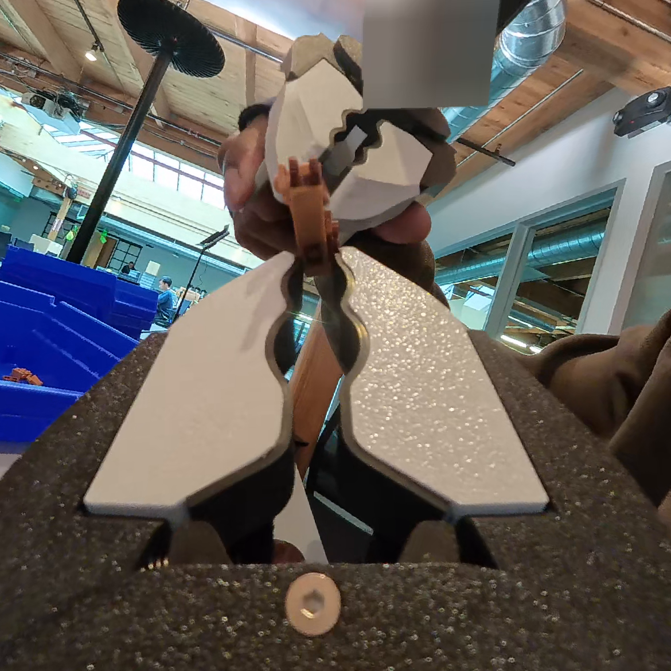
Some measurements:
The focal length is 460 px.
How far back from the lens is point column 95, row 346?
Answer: approx. 21 in
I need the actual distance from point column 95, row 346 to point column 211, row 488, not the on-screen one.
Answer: approx. 21 in
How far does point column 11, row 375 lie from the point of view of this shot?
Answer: approx. 22 in
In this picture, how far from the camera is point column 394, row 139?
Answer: approx. 7 in
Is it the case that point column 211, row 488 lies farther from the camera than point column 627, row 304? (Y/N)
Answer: N
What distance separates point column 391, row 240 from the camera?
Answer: approx. 8 in
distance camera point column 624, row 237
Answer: approx. 92 in
